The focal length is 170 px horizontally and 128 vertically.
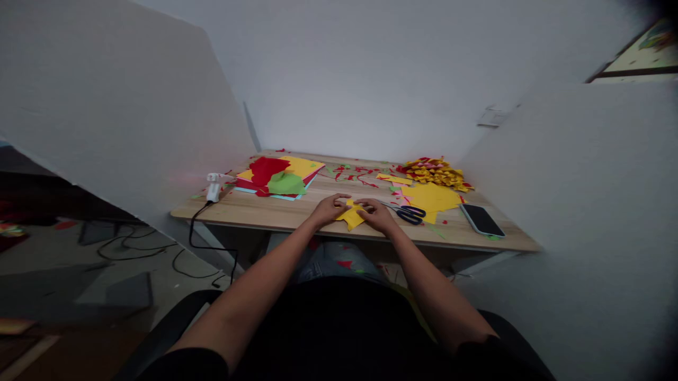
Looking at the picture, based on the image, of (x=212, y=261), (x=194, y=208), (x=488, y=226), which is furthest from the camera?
(x=212, y=261)

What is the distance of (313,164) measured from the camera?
0.75 m

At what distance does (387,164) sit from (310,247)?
2.138ft

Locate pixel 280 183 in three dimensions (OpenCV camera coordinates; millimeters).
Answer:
(-200, -23, 570)

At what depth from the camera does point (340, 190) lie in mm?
591

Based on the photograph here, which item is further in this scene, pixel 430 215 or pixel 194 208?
pixel 430 215

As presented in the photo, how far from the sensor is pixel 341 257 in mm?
438

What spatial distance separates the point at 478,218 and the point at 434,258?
1.172 feet

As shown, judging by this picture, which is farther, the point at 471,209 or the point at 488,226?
the point at 471,209

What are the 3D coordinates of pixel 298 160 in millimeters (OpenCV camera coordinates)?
(-189, -173, 771)

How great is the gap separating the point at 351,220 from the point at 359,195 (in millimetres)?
153

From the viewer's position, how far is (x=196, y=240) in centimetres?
51.7

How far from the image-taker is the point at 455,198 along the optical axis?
624 millimetres

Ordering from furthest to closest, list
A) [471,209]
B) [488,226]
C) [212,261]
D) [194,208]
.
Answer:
1. [212,261]
2. [471,209]
3. [488,226]
4. [194,208]

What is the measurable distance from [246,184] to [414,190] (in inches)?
24.02

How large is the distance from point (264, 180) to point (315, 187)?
0.17 meters

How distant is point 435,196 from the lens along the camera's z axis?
62.6 cm

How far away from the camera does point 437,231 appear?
45.5cm

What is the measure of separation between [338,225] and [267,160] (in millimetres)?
377

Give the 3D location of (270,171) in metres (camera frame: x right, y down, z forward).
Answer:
(-0.232, -0.076, 0.561)

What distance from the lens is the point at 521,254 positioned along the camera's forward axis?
490 mm

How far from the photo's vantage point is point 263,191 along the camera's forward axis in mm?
514
